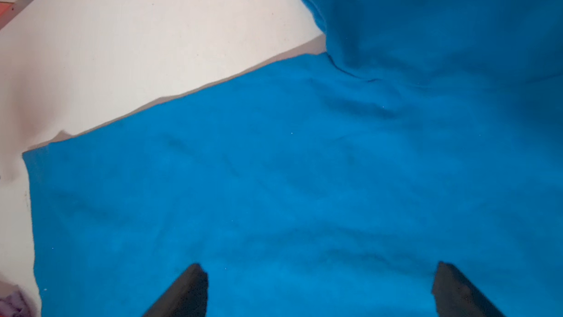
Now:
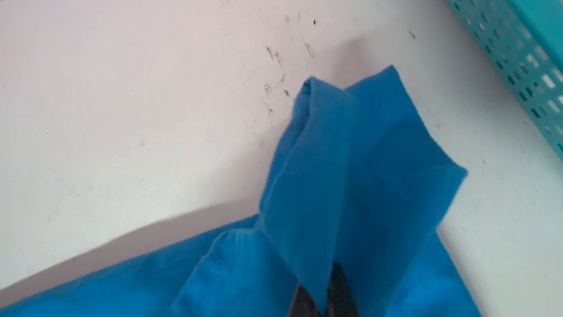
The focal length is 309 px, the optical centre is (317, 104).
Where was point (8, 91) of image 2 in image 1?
[158, 9]
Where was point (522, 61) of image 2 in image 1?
out of view
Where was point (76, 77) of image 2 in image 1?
out of view
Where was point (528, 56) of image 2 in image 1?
out of view
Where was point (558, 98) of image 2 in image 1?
out of view
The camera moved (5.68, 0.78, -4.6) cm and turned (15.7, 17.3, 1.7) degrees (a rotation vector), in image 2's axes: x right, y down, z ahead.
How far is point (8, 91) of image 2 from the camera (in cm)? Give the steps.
Match in image 1: (158, 9)
Lens distortion: small, but non-square pixels can throw off triangulation
Estimated depth ≈ 26.5 cm
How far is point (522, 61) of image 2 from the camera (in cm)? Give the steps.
Match in image 1: out of view, so can't triangulate
Estimated depth ≈ 15.1 cm
